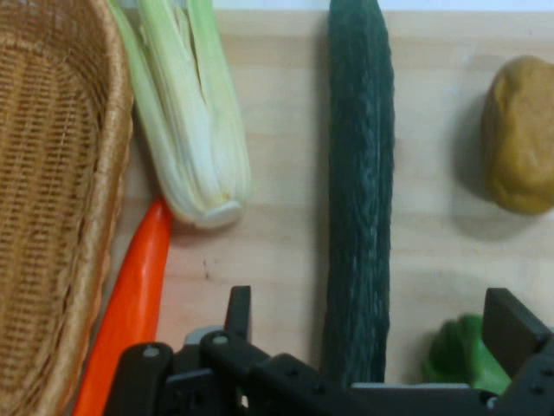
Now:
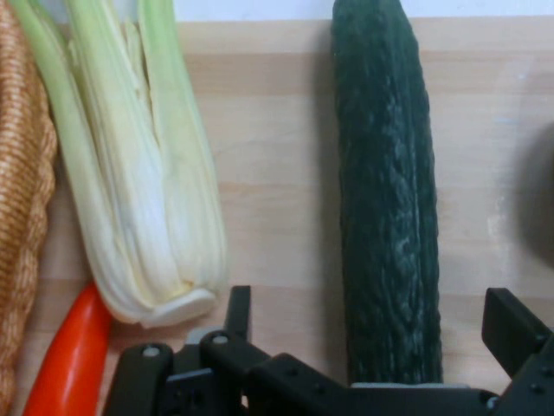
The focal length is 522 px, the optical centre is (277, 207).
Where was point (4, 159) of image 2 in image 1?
[114, 109]
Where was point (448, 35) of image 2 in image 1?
[415, 25]
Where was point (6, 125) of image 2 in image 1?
[114, 87]
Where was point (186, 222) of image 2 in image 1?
[225, 156]
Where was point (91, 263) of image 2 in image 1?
[161, 182]
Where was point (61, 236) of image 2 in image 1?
[133, 166]
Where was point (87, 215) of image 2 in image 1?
[158, 150]
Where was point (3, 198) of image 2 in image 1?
[114, 136]
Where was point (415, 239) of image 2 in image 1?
[376, 170]
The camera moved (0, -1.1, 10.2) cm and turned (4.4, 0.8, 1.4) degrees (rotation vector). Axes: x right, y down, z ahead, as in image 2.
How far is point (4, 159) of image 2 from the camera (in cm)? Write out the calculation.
Same point in image 1: (114, 109)
Lens distortion: small
With the camera's turn undone = (114, 109) rotated by (-4.4, -0.8, -1.4) degrees = (106, 154)
Disparity in x = 106 - 4 = 102 px
Pixels from centre = 106 - 277 = -171 px
Depth = (focal length * move right - pixels from centre * move ahead) / disparity = (522 * 0 - (-171) * 10.2) / 102 = (0 - (-1744.2)) / 102 = 1744.2 / 102 = 17.1 cm
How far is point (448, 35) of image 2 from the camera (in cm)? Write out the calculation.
Same point in image 1: (415, 25)
Lens distortion: small
With the camera's turn undone = (415, 25) rotated by (-4.4, -0.8, -1.4) degrees = (400, 66)
Disparity in x = 400 - 448 = -48 px
Pixels from centre = 400 - 277 = 123 px
Depth = (focal length * move right - pixels from centre * move ahead) / disparity = (522 * 0 - 123 * 10.2) / (-48) = (0 - 1254.6) / (-48) = -1254.6 / (-48) = 26.1 cm
